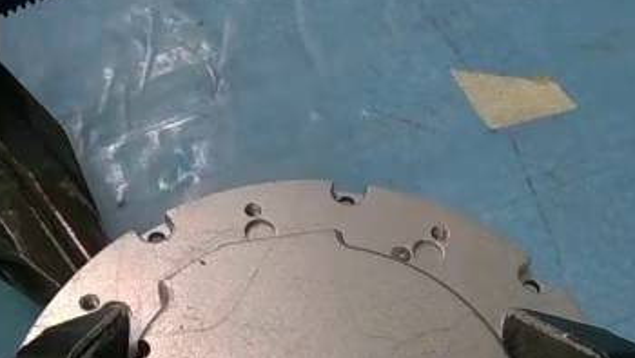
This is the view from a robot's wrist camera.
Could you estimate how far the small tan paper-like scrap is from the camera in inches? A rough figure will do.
8 in

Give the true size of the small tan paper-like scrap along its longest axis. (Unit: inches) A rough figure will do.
1 in

